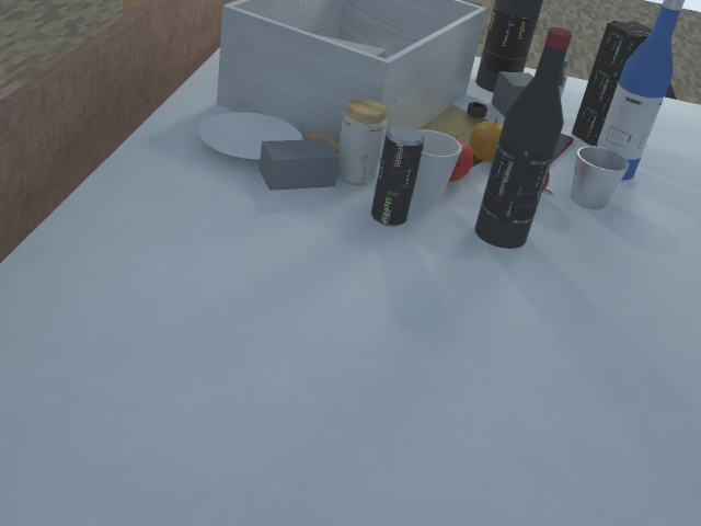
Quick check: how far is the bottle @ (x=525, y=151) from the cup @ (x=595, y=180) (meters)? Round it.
about 0.2 m
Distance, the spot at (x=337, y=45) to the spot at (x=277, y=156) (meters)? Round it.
about 0.2 m
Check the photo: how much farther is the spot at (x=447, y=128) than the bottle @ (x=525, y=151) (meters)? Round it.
about 0.4 m
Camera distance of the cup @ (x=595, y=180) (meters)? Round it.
about 1.3 m
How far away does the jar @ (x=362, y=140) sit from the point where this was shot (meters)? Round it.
about 1.2 m
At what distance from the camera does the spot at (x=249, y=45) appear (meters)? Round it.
about 1.3 m
